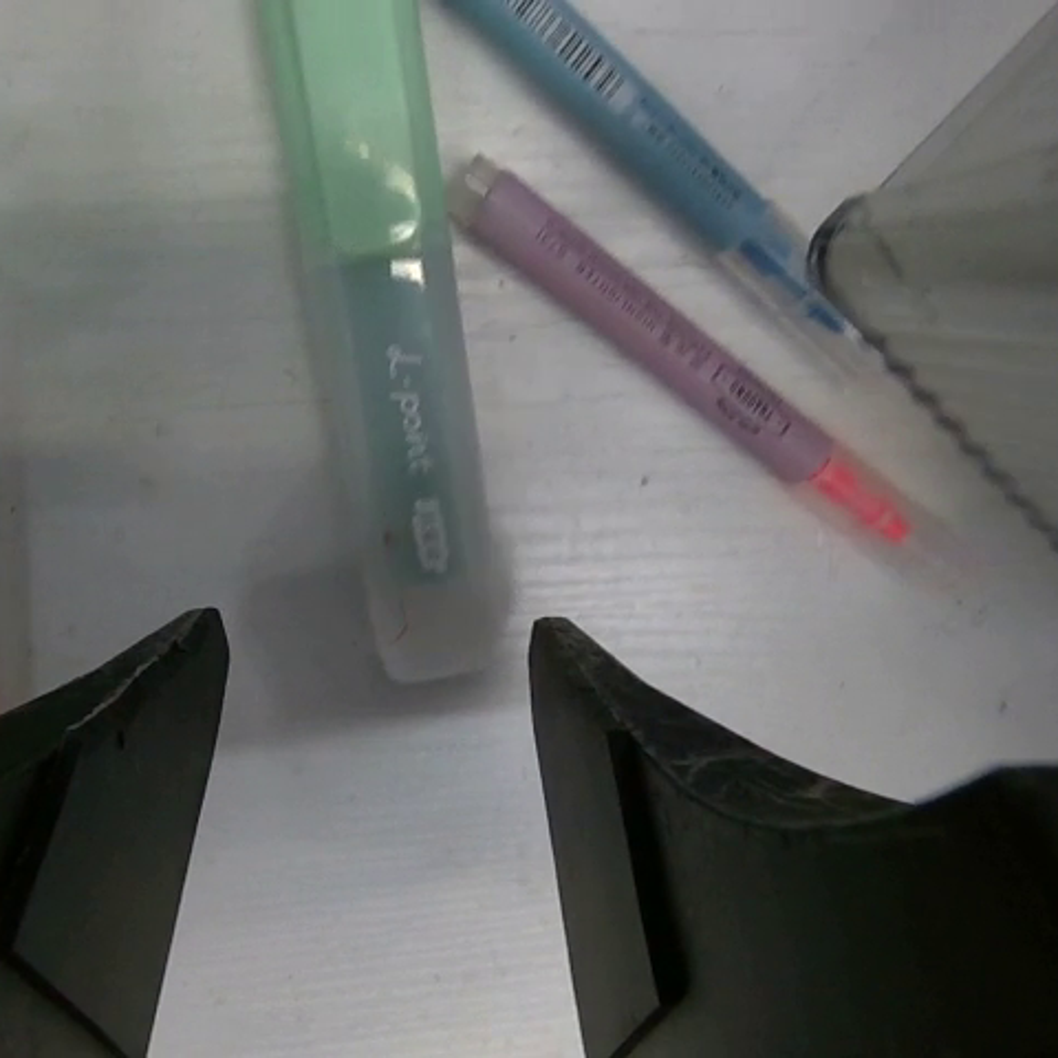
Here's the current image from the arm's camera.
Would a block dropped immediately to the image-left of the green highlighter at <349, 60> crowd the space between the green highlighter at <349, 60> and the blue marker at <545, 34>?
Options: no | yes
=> no
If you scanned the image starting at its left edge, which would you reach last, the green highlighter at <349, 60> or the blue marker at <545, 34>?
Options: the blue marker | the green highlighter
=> the blue marker
